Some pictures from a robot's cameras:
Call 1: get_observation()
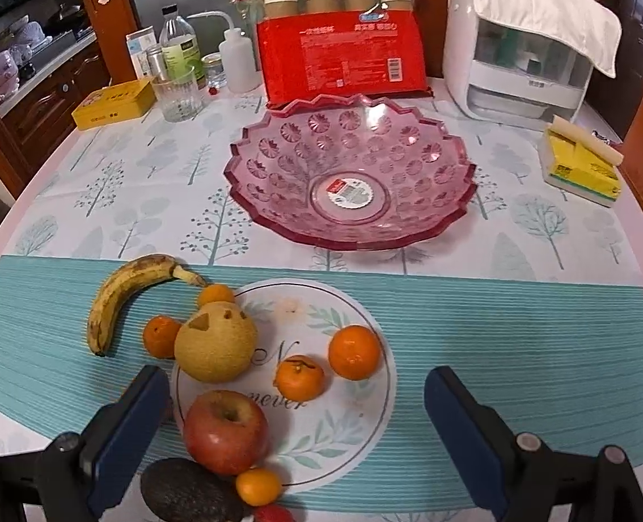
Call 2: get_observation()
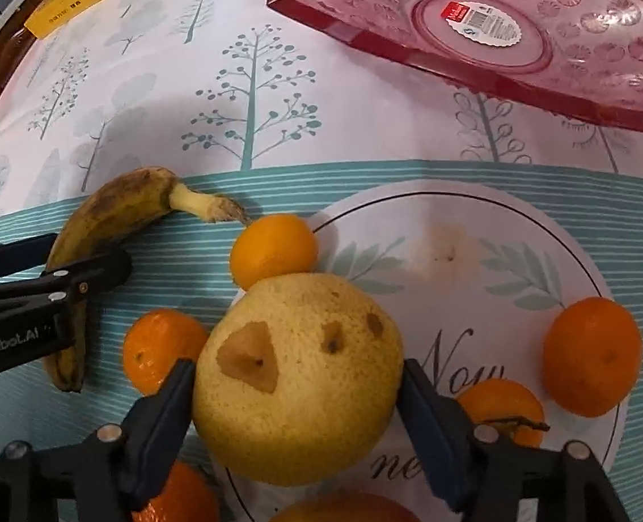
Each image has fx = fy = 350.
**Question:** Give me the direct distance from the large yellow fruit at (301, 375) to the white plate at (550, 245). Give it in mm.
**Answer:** 129 mm

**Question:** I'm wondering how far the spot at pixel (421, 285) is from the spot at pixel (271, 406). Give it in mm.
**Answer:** 85 mm

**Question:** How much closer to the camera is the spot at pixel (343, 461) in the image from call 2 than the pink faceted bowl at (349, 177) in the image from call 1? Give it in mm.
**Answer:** 352 mm

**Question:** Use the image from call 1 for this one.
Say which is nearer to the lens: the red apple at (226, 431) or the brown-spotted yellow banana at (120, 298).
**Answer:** The red apple

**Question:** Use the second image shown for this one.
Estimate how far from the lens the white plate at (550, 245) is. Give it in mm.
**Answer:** 137 mm

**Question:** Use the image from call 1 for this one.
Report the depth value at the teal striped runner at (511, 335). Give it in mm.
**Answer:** 309 mm

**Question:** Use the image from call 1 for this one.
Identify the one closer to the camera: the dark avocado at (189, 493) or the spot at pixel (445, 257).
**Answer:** The dark avocado at (189, 493)

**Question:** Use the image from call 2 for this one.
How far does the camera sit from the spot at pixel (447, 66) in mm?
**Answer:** 90 mm

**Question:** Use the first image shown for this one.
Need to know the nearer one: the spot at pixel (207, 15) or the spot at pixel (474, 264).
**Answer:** The spot at pixel (474, 264)

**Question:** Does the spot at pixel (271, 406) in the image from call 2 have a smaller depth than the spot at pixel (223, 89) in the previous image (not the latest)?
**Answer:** Yes

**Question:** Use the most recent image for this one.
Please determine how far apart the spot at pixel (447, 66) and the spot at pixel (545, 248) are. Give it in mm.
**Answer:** 96 mm

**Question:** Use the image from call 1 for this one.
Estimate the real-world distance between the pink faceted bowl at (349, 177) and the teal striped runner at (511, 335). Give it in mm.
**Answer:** 276 mm

